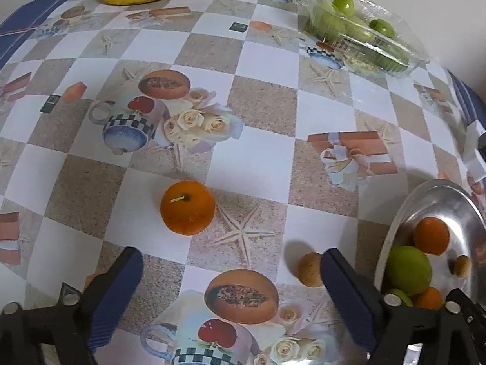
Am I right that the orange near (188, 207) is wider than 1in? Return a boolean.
true
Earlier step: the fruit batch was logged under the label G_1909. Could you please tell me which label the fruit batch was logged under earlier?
The fruit batch was logged under the label G_1909.
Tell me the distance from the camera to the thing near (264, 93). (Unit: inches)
Looks like 8.7in.
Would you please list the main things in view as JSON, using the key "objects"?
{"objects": ["orange fruit", "small round brown object", "metal bowl with fruit", "clear plastic container with green fruit", "patterned tablecloth", "black gripper jaws"]}
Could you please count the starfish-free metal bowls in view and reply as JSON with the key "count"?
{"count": 1}
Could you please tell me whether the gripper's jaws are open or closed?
The gripper's jaws are open.
